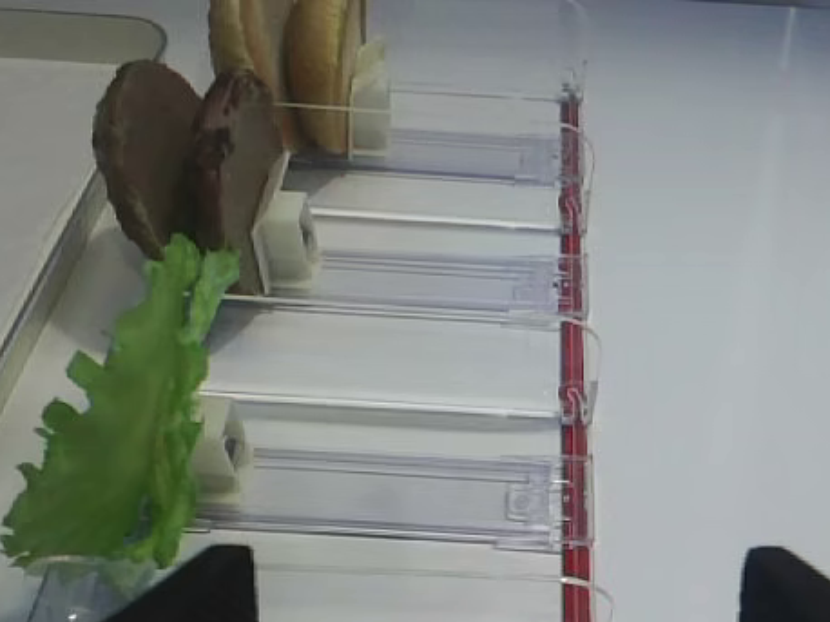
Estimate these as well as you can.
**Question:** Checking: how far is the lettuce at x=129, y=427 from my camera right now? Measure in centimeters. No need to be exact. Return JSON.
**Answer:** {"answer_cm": 26}

